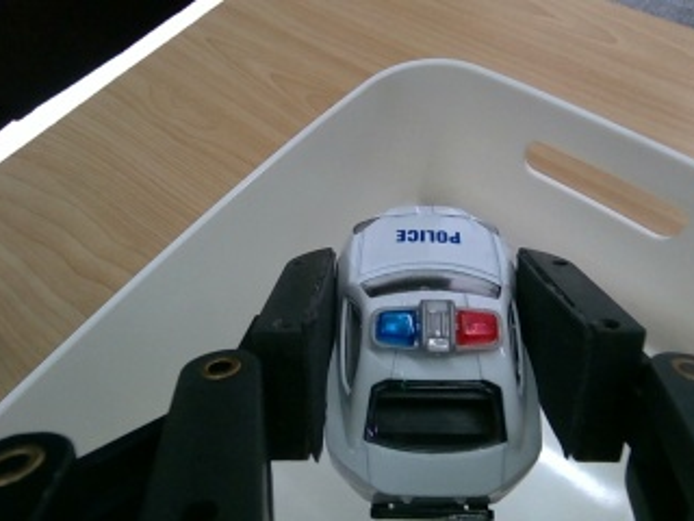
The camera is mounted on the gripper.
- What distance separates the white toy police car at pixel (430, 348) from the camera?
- around 7.8 centimetres
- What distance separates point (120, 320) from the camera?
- around 16.6 centimetres
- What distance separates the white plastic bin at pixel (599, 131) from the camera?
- around 17.0 centimetres
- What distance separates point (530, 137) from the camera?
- around 19.4 centimetres
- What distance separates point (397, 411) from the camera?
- around 7.9 centimetres
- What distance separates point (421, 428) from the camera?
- around 7.6 centimetres
